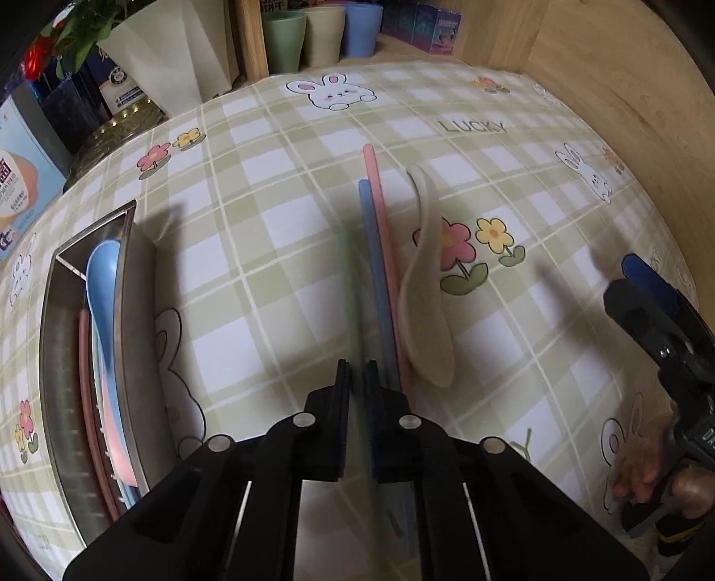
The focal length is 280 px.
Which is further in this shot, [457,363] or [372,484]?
[457,363]

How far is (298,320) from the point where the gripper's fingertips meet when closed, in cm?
3.9

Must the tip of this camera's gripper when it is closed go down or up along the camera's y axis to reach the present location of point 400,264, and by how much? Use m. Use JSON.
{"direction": "up", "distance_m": 0.053}

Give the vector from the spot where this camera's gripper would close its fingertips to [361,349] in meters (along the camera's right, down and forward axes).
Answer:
(0.003, -0.009, 0.006)

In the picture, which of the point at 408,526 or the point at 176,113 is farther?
the point at 176,113

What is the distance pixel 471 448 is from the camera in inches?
2.72

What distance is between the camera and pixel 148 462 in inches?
3.07

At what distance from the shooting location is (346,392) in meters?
0.099

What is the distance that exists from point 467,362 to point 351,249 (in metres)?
0.091

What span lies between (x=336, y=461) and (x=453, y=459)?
0.104ft

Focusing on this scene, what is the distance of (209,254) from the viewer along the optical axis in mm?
153

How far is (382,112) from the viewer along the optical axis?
0.220 meters

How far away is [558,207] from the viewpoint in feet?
0.620

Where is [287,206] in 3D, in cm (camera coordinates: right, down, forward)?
(-4.5, -5.9, 16.9)

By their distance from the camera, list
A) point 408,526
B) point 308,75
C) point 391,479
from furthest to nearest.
point 308,75, point 408,526, point 391,479

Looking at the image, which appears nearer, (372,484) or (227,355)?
(372,484)

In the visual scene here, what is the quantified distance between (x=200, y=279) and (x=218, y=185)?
79 mm

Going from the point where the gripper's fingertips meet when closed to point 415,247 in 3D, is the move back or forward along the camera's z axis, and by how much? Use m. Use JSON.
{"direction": "forward", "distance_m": 0.030}

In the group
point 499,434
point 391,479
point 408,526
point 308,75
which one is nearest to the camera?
point 391,479

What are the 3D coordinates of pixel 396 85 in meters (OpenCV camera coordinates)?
(0.047, -0.247, 0.250)

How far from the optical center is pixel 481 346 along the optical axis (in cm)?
13.9

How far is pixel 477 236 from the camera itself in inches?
6.60

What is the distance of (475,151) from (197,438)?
0.294 m

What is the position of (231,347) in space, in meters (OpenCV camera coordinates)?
(-0.066, 0.026, 0.133)

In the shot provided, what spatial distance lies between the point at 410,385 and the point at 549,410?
9.3 centimetres

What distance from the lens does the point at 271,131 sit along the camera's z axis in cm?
20.2
